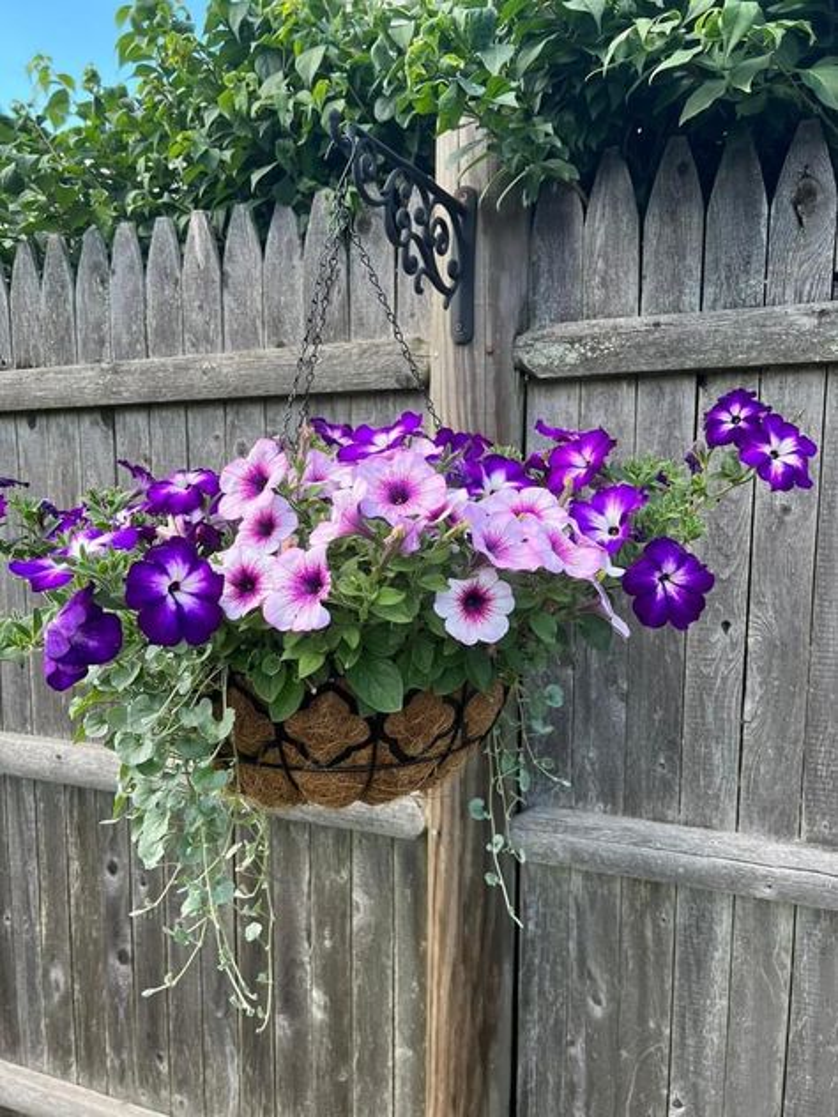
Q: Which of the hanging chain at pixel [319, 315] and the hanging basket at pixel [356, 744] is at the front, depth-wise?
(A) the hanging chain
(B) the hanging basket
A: B
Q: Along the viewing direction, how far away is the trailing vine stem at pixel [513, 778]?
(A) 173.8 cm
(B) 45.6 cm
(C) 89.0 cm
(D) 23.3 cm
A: A
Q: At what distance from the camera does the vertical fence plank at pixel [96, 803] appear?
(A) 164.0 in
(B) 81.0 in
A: B
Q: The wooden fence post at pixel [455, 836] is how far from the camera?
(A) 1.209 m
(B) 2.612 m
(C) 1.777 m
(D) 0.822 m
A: C
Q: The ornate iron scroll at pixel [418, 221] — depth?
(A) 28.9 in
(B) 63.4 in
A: B
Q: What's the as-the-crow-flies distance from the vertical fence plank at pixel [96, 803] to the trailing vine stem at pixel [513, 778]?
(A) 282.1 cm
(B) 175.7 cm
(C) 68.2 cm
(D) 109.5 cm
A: C
